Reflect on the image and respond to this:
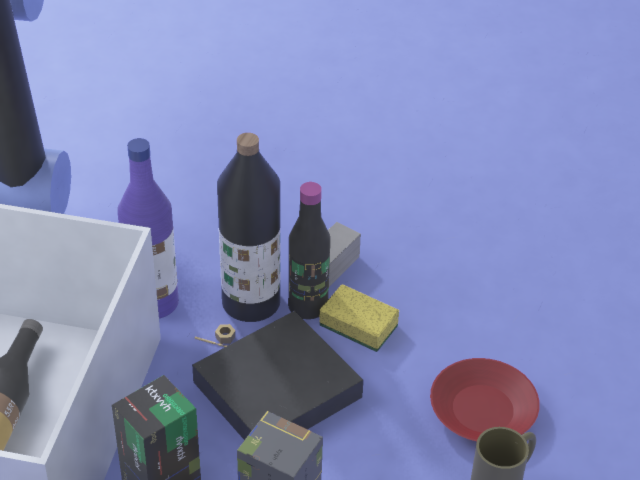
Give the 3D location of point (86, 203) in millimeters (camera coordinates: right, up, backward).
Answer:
(-378, 59, -2106)

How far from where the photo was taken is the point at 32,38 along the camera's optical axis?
2.437 metres

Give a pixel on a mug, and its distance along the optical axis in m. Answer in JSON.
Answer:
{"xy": [503, 454], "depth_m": 1.693}

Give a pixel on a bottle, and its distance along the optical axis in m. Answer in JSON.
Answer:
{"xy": [309, 256], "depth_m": 1.841}

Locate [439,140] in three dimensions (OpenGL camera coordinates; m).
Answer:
(0.206, 0.171, -2.243)

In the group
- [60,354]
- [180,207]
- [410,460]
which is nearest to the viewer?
[410,460]

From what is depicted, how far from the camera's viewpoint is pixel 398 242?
2.055m

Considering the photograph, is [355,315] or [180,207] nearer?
[355,315]

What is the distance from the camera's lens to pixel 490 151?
2.224m

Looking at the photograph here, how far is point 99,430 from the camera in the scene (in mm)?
1655

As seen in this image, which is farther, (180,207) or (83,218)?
(180,207)

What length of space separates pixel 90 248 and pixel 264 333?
27.4 centimetres

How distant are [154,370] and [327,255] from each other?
0.296 metres

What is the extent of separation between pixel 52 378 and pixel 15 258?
0.177 metres

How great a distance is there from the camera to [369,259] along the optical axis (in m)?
2.026

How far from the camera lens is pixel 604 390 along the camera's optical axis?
1.843 meters

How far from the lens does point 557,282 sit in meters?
1.998

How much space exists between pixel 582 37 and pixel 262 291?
95.1cm

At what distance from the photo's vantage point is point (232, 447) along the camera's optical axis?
1756 mm
